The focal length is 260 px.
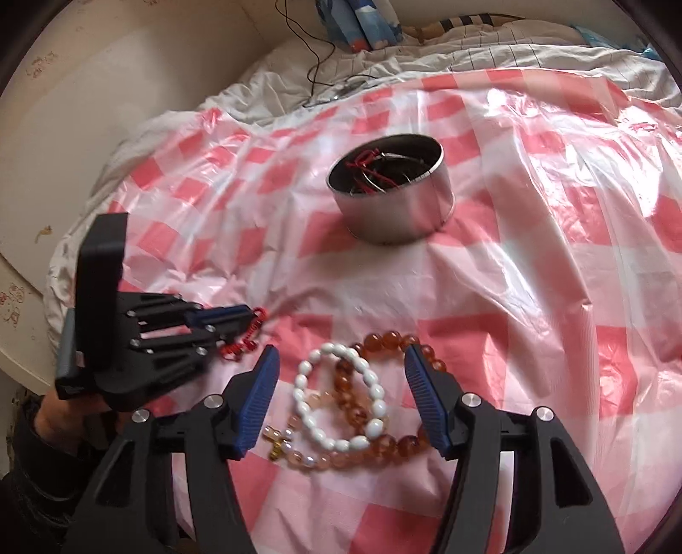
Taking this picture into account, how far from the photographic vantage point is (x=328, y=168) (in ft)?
0.950

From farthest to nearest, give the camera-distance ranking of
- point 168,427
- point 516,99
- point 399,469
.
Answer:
1. point 516,99
2. point 399,469
3. point 168,427

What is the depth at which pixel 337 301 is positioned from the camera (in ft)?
0.598

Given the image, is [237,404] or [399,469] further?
[399,469]

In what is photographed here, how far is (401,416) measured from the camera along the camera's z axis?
0.122 metres

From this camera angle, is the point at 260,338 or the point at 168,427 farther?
the point at 260,338

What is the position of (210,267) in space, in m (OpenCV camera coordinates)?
(-0.170, -0.024, 0.309)

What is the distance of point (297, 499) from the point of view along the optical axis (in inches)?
4.15

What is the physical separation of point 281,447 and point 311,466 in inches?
0.95

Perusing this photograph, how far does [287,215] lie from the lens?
26.7cm

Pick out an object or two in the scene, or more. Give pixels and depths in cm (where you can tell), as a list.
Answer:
- round metal tin (392,204): 16.6 cm
- red bracelet (249,336)
- cream wall (106,106)
- amber bead bracelet (383,341)
- gold charm (275,449): 13.0 cm
- white bead bracelet (336,403)

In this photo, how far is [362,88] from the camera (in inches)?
18.61

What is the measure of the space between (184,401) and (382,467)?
16.0cm

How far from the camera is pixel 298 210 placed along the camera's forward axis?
262 mm

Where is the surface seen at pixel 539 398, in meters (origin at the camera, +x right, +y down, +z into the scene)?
(0.092, 0.053, 0.088)

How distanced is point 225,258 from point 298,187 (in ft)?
0.410

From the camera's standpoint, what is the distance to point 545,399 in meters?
0.086

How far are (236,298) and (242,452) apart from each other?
0.200 metres
